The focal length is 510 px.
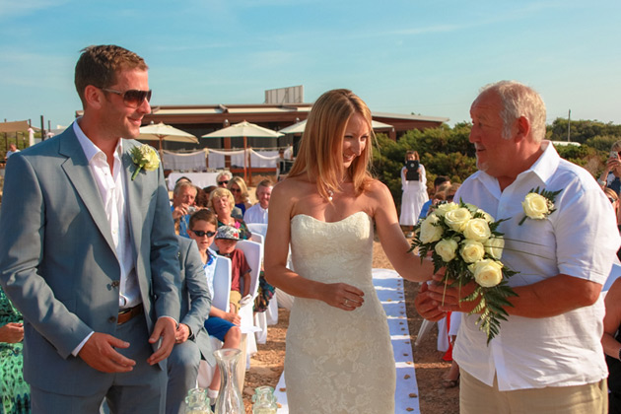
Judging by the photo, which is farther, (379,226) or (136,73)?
(379,226)

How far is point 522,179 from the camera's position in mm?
2295

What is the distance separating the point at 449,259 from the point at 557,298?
1.47 ft

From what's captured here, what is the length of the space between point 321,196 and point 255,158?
27.3 m

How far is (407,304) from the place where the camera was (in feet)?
27.1

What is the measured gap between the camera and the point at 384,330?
9.35ft

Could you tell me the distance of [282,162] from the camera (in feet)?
94.0

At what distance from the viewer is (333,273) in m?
2.78

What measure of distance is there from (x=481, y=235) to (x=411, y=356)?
14.1 feet

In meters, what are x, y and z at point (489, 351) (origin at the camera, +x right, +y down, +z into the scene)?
(0.82, 0.66, 2.35)

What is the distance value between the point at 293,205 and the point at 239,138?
3331 cm

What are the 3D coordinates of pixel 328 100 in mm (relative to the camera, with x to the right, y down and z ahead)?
(96, -563, 2709)

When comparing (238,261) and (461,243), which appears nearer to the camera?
(461,243)

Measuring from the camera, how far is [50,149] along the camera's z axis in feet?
7.36

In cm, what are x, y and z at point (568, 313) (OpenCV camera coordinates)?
(111, 46, 221)

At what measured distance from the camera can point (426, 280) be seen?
2.73 metres

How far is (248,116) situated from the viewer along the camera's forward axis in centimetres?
3262

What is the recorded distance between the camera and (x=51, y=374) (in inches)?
87.5

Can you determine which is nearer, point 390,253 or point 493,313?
point 493,313

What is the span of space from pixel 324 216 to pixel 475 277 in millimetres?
965

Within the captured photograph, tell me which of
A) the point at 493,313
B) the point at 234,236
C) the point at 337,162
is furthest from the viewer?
the point at 234,236

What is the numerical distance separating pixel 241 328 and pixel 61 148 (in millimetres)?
3370

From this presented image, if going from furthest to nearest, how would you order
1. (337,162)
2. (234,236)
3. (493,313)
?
(234,236)
(337,162)
(493,313)
